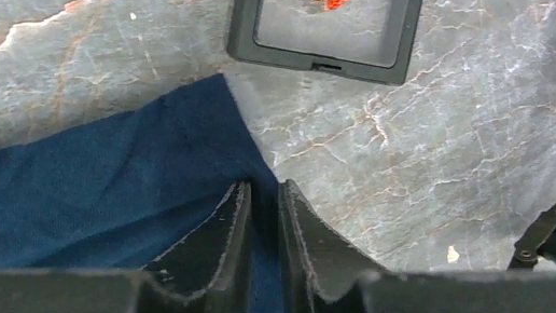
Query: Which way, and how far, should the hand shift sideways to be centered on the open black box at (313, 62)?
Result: Right: 17 mm.
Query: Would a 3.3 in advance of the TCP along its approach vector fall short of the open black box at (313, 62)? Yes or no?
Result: No.
